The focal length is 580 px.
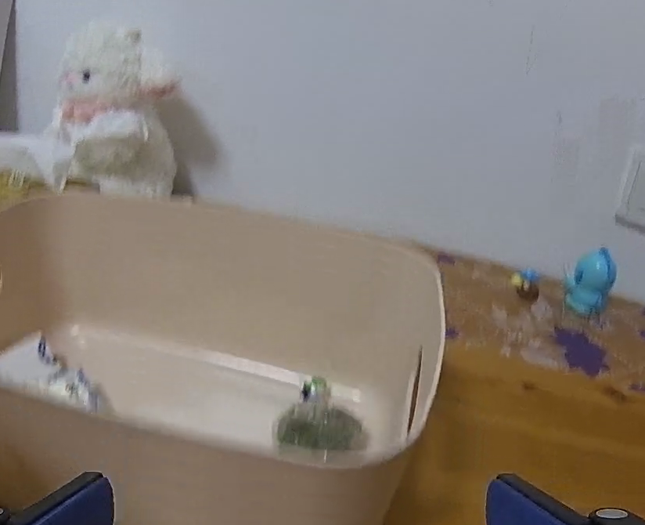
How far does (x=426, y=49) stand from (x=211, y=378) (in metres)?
0.408

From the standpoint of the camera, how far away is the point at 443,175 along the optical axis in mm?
640

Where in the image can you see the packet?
(70,384)

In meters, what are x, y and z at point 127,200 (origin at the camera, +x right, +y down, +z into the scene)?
(-0.135, -0.045, 0.392)

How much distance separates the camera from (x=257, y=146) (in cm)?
68.1

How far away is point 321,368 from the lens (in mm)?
408

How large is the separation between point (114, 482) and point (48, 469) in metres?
0.037

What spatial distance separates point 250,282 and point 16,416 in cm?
20.8

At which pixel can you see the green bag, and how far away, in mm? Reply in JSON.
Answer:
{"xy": [320, 429], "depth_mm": 337}

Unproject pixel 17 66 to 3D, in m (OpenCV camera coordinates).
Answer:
(-0.419, -0.289, 0.710)

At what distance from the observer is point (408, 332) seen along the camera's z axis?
0.358m

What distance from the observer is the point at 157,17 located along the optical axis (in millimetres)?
642

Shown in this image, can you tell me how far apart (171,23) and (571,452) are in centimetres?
61.1

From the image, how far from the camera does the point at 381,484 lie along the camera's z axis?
0.675ft

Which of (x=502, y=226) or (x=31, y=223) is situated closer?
(x=31, y=223)

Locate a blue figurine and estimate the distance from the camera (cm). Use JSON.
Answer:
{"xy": [590, 278], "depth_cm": 55.7}

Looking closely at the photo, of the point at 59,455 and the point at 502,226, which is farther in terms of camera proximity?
the point at 502,226

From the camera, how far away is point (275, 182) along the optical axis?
0.694 metres

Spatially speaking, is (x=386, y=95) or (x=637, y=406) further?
(x=386, y=95)

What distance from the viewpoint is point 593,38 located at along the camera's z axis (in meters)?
0.536

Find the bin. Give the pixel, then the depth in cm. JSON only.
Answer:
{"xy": [234, 262], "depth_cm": 39.5}
